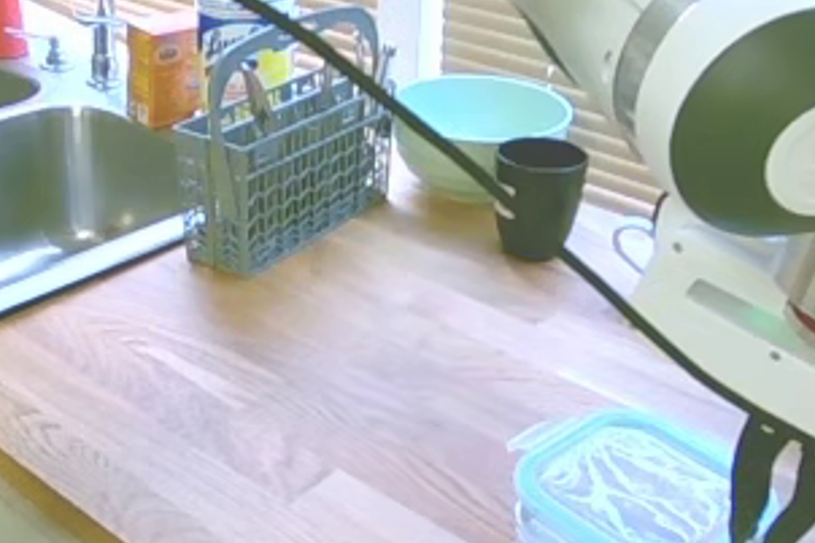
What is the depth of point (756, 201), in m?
0.344
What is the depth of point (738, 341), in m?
0.489
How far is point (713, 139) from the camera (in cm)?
33.6
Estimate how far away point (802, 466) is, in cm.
49.6
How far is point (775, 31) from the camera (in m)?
0.322
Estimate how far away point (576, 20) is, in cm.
40.8
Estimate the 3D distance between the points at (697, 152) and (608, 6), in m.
0.077
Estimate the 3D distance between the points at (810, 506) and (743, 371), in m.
0.074
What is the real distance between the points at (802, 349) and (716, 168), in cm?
16.7
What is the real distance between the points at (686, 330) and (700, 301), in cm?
1.9
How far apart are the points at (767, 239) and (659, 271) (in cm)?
5.2
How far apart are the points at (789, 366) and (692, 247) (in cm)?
6.8
